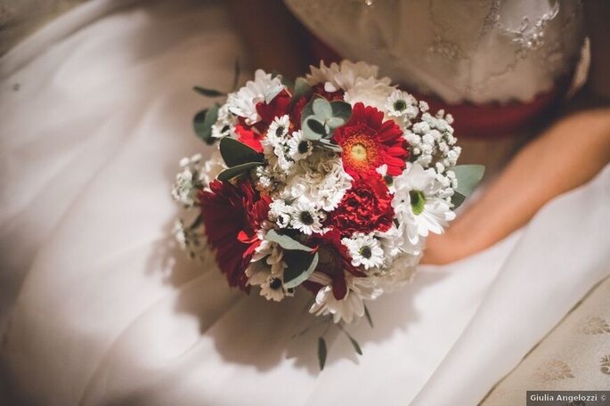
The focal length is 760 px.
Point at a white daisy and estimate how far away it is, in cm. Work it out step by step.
Location: (342, 75)
Edges: (305, 77), (387, 77)
Size in pixels = 387 - 305 = 82 px
Actual size ≈ 7.5 cm
Depth = focal length * actual size / size in pixels = 760 * 7.5 / 82 = 69.5 cm
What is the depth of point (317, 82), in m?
0.704
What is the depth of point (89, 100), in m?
0.915
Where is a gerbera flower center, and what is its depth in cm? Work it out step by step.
Location: (360, 151)
Edges: (350, 137), (371, 166)
Size in pixels = sqrt((371 - 350)^2 + (166 - 137)^2) = 36 px
Actual size ≈ 3.1 cm
Depth = focal length * actual size / size in pixels = 760 * 3.1 / 36 = 65.4 cm
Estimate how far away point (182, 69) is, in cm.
93.4
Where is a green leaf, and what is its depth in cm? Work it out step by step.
Location: (286, 241)
Edges: (267, 234), (311, 251)
Size in pixels = sqrt((311 - 267)^2 + (251 - 234)^2) = 47 px
Actual size ≈ 3.9 cm
Depth = focal length * actual size / size in pixels = 760 * 3.9 / 47 = 63.1 cm
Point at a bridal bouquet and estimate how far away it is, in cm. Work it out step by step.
Location: (320, 186)
Edges: (175, 199), (477, 167)
Size in pixels = sqrt((477 - 175)^2 + (199 - 167)^2) = 304 px
Actual size ≈ 26.2 cm
Depth = focal length * actual size / size in pixels = 760 * 26.2 / 304 = 65.5 cm
